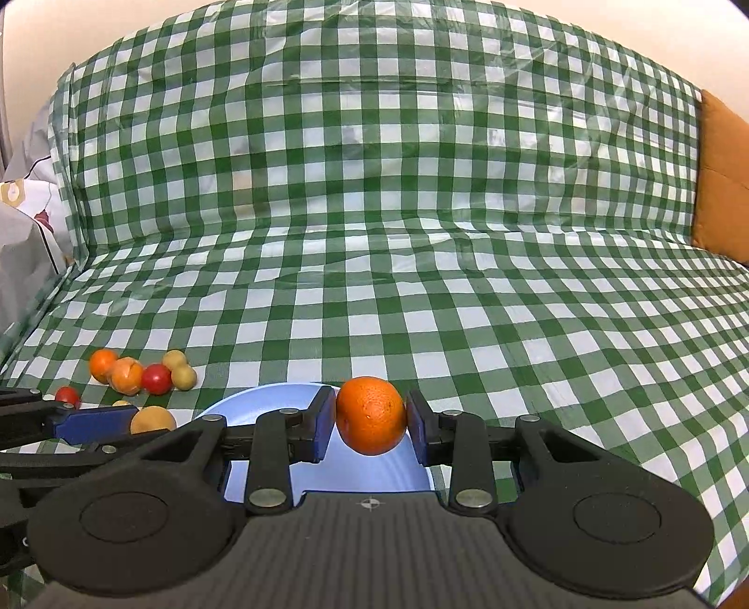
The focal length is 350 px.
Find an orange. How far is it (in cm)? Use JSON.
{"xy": [370, 411], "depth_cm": 12.9}
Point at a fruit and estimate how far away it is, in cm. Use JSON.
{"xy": [154, 417], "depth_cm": 16.0}
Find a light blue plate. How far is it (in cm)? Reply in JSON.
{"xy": [347, 470], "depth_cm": 24.3}
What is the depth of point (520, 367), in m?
0.329
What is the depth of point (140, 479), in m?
0.053
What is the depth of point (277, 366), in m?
0.330
